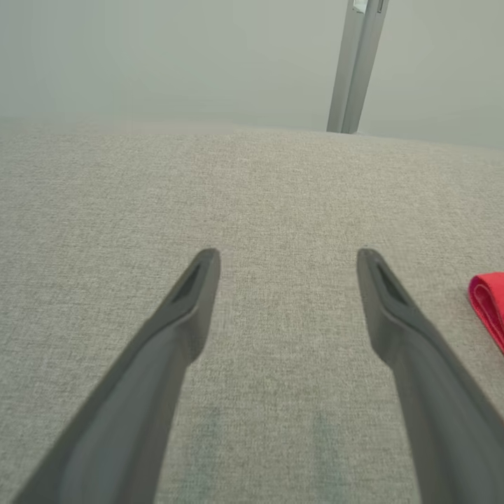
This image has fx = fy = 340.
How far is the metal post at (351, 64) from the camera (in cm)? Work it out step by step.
Actual size ≈ 7.0 cm
Edge pixels: (338, 61), (372, 69)
Size in pixels = √((372 - 338)² + (69 - 61)²) = 35 px
Distance = focal length · actual size / size in pixels = 340 · 7.0 / 35 = 68.0 cm
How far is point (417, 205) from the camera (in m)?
0.282
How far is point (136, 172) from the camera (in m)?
0.290
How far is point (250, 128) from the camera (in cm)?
40.0
